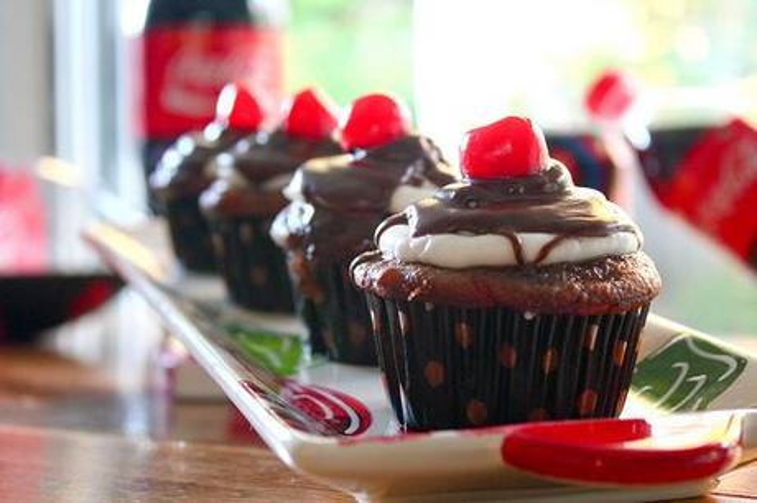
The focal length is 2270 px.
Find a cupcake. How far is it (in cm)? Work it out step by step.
Pixel: (507, 291)
Endpoints: (448, 426), (563, 166)
Apparent span = sqrt((563 - 448)^2 + (426 - 166)^2) = 284 px
Real span: about 7.0 cm
Depth = focal length * real span / apparent span = 2270 * 7.0 / 284 = 56.0 cm
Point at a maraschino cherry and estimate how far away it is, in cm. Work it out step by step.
Pixel: (504, 150)
Endpoints: (461, 156), (545, 143)
Apparent span = sqrt((545 - 461)^2 + (156 - 143)^2) = 85 px
Real span: about 2.1 cm
Depth = focal length * real span / apparent span = 2270 * 2.1 / 85 = 56.1 cm
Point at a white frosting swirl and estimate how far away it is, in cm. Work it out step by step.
Pixel: (497, 249)
Endpoints: (379, 249), (639, 249)
Apparent span = 639 - 379 = 260 px
Real span: about 6.3 cm
Depth = focal length * real span / apparent span = 2270 * 6.3 / 260 = 55.0 cm
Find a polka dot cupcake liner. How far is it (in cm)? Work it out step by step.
Pixel: (501, 364)
Endpoints: (379, 360), (632, 367)
Apparent span = sqrt((632 - 379)^2 + (367 - 360)^2) = 253 px
Real span: about 6.3 cm
Depth = focal length * real span / apparent span = 2270 * 6.3 / 253 = 56.5 cm
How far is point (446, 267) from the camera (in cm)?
55.3
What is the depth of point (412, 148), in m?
0.67
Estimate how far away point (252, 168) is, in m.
0.80
